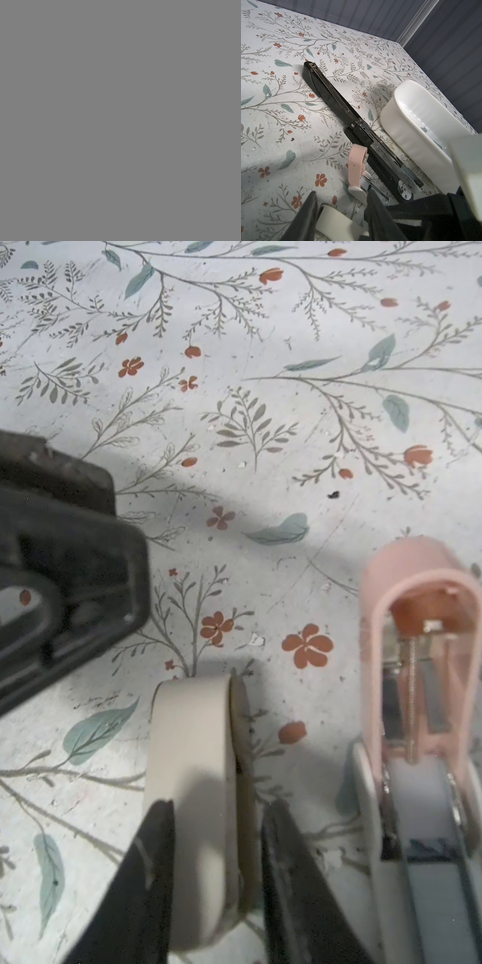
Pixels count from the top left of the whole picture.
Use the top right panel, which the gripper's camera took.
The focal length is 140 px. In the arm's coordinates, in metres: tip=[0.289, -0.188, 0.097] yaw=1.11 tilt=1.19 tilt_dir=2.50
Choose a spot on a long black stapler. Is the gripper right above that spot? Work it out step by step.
Long black stapler: pixel (328, 90)
Spot straight below the gripper: (310, 214)
Offset right in the image ≈ 0.001 m
Offset up in the image ≈ 0.171 m
Image right, in the arm's axes = (cos(yaw), sin(yaw)) = (cos(1.11), sin(1.11)) = (0.445, 0.896)
Image up, in the arm's axes = (-sin(yaw), cos(yaw)) = (-0.896, 0.445)
Move = offset right · image right + offset up · image up = 0.001 · (0.445, 0.896) + 0.171 · (-0.896, 0.445) = (-0.153, 0.077) m
New position = tip + move = (0.289, -0.188) + (-0.153, 0.077) = (0.136, -0.111) m
Length of the move = √((-0.153)² + 0.077²) = 0.171 m
Lined up (within 0.02 m)? 0.171 ≥ 0.02, so no
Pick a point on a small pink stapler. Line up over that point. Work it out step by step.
Small pink stapler: pixel (357, 165)
Spot straight below the gripper: (310, 214)
Offset right in the image ≈ 0.031 m
Offset up in the image ≈ 0.037 m
Image right, in the arm's axes = (cos(yaw), sin(yaw)) = (cos(1.11), sin(1.11)) = (0.445, 0.896)
Image up, in the arm's axes = (-sin(yaw), cos(yaw)) = (-0.896, 0.445)
Move = offset right · image right + offset up · image up = 0.031 · (0.445, 0.896) + 0.037 · (-0.896, 0.445) = (-0.019, 0.044) m
New position = tip + move = (0.289, -0.188) + (-0.019, 0.044) = (0.270, -0.144) m
Length of the move = √((-0.019)² + 0.044²) = 0.048 m
Lined up before the move (within 0.02 m)? 0.048 ≥ 0.02, so no
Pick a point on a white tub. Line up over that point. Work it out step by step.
White tub: pixel (399, 127)
Spot straight below the gripper: (310, 214)
Offset right in the image ≈ 0.141 m
Offset up in the image ≈ 0.132 m
Image right, in the arm's axes = (cos(yaw), sin(yaw)) = (cos(1.11), sin(1.11)) = (0.445, 0.896)
Image up, in the arm's axes = (-sin(yaw), cos(yaw)) = (-0.896, 0.445)
Move = offset right · image right + offset up · image up = 0.141 · (0.445, 0.896) + 0.132 · (-0.896, 0.445) = (-0.056, 0.185) m
New position = tip + move = (0.289, -0.188) + (-0.056, 0.185) = (0.233, -0.003) m
Length of the move = √((-0.056)² + 0.185²) = 0.193 m
Lined up before the move (within 0.02 m)? 0.193 ≥ 0.02, so no
